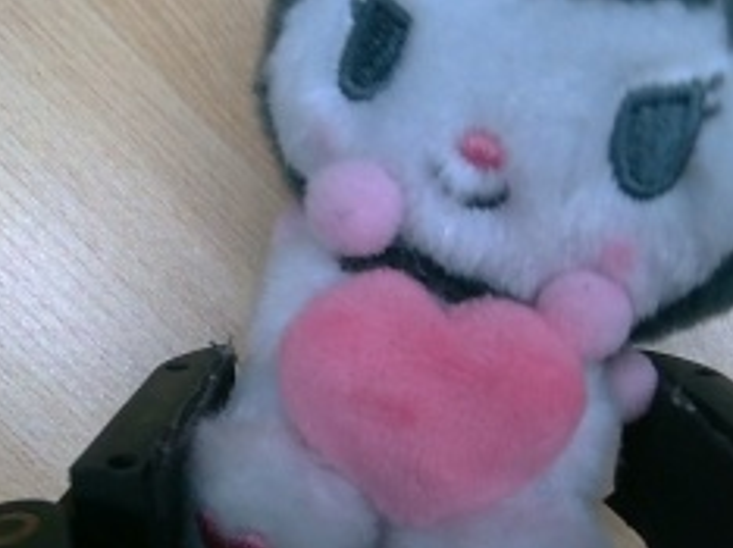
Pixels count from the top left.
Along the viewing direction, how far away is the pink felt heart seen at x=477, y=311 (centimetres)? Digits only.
7.0
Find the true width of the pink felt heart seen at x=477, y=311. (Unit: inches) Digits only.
1.2
